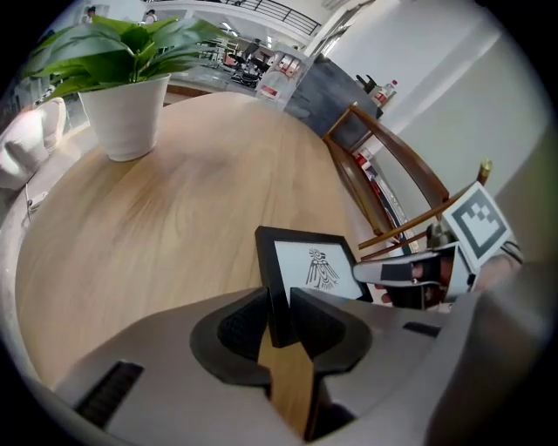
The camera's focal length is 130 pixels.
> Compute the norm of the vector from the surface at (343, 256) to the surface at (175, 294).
About 20.1 centimetres
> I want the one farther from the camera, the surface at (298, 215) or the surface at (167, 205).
The surface at (298, 215)
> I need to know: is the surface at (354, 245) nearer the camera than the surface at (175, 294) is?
No
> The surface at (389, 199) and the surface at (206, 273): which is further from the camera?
The surface at (389, 199)
